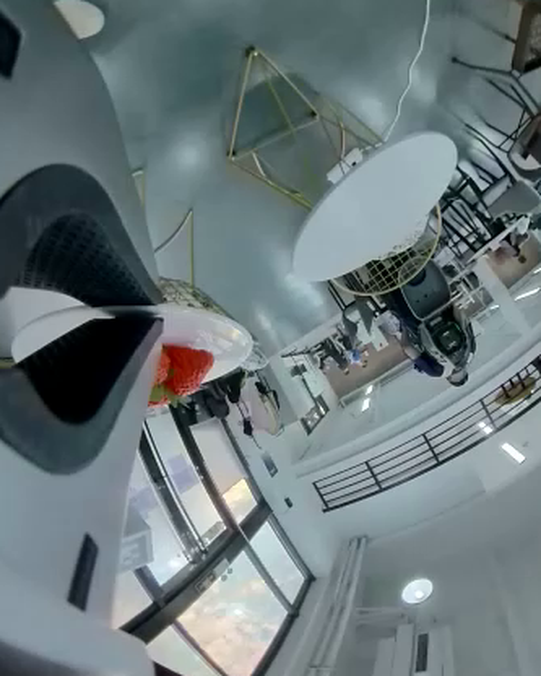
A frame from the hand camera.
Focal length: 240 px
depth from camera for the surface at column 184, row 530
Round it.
3.0 m
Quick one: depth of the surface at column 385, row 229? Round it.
0.6 m
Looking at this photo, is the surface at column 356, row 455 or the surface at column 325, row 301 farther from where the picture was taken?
the surface at column 356, row 455
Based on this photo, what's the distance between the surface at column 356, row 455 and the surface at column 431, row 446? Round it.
1.5 m
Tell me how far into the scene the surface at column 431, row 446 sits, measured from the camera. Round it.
4.3 m
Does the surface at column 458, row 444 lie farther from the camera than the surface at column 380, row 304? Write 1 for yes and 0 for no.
1
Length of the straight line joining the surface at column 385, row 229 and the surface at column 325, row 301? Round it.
3.1 m
